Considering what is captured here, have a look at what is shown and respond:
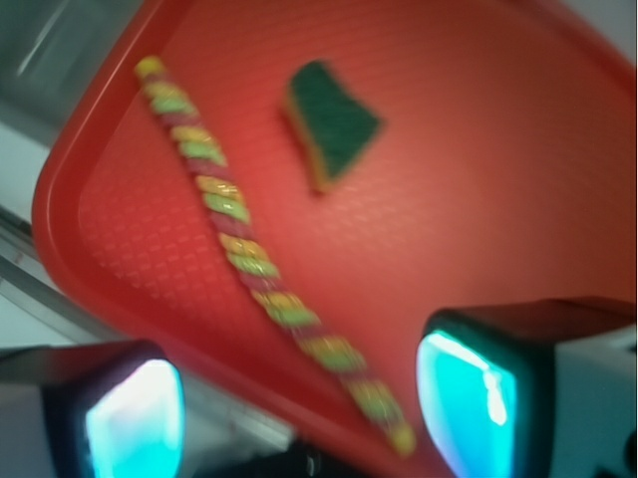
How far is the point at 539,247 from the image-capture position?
187 millimetres

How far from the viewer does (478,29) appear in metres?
0.195

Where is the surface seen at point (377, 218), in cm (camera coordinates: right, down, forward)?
(4.1, -1.4, 18.0)

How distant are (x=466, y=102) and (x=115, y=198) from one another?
0.204 meters

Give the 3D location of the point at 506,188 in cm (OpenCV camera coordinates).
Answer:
(12.0, -3.2, 18.8)

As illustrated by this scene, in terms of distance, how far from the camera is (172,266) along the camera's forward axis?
0.541ft

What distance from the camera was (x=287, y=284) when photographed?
0.561 feet

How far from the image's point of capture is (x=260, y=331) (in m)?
0.165

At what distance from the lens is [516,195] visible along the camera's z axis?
18.8cm

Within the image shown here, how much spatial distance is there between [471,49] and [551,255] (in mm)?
135

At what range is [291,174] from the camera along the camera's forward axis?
0.584 feet

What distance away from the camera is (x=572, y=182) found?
19.2 cm

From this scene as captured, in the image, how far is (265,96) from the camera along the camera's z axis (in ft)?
0.590

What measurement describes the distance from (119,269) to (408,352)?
6.14 inches

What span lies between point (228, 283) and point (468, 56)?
0.641ft

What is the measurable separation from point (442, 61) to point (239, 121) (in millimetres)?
126

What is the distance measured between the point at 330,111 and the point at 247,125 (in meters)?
0.046

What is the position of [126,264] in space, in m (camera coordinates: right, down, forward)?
(-0.089, 0.010, 0.163)
